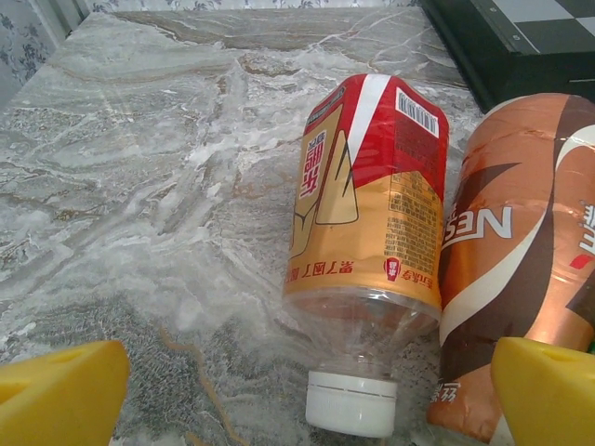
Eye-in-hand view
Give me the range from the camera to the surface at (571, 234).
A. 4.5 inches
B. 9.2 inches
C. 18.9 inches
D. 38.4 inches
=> A
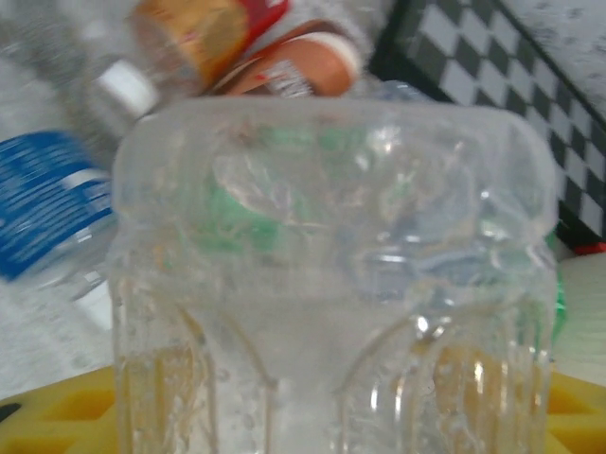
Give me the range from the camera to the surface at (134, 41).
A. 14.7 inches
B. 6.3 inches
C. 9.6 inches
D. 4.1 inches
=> C
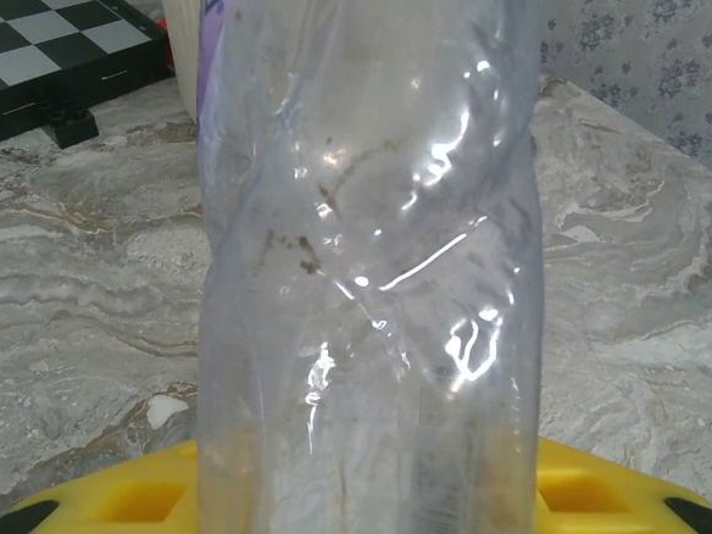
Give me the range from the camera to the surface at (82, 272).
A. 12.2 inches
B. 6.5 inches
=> A
